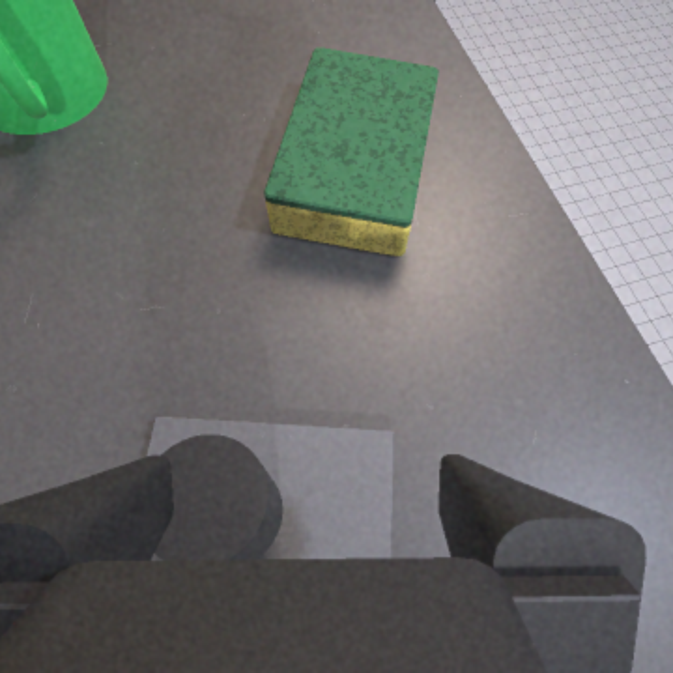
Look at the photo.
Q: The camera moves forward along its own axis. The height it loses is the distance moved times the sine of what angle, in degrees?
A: 65°.
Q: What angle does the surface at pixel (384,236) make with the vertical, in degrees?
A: 1°.
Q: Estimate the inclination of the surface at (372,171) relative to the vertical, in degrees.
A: 90°.
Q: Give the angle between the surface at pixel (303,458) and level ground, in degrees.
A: 0°.
